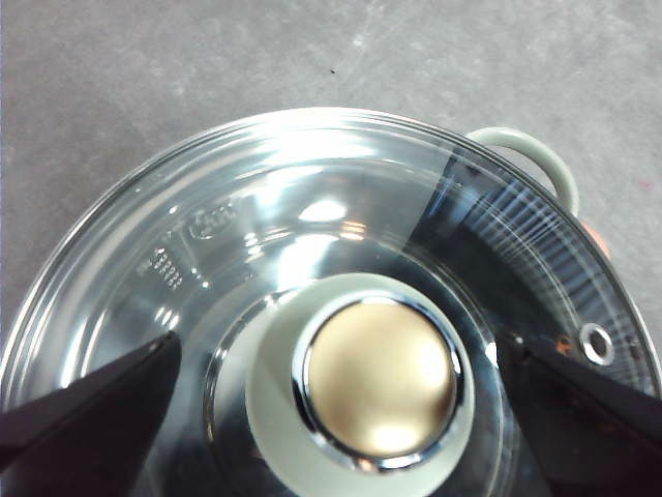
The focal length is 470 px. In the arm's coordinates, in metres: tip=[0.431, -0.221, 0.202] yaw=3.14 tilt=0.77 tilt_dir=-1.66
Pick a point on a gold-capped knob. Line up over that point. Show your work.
Gold-capped knob: at (378, 378)
Going straight down, the gripper lands at: (338, 344)
Error right in the picture ≈ 0.011 m
Error up in the picture ≈ -0.010 m
Picture right, in the arm's axes = (cos(yaw), sin(yaw)) = (cos(3.14), sin(3.14)) = (-1.000, 0.002)
Picture up, in the arm's axes = (-sin(yaw), cos(yaw)) = (-0.002, -1.000)
Move = error right · picture right + error up · picture up = 0.011 · (-1.000, 0.002) + (-0.010) · (-0.002, -1.000) = (-0.011, 0.010) m
Goal = tip + move = (0.431, -0.221) + (-0.011, 0.010) = (0.420, -0.211) m
Length of the move = √((-0.011)² + 0.010²) = 0.015 m
Already lined up (within 0.02 m)? 0.015 < 0.02, so yes
